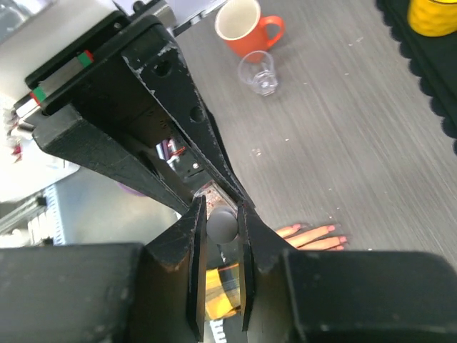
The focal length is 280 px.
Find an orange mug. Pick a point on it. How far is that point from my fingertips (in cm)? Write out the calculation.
Where the fingertips would meet: at (224, 205), depth ~ 14.9 cm
Orange mug: at (240, 24), depth ~ 50.8 cm
Ahead = object depth - fingertip depth = 50.8 - 14.9 = 35.9 cm
Right of the fingertips ~ 2.2 cm
Down from the fingertips ~ -28.6 cm
Total distance = sqrt(ahead**2 + right**2 + down**2) = sqrt(35.9**2 + 2.2**2 + (-28.6)**2) = 46.0 cm
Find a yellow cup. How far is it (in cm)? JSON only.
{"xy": [432, 18], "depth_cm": 40.5}
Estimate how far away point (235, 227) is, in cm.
13.0
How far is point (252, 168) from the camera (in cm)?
54.0
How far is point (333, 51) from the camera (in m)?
0.510
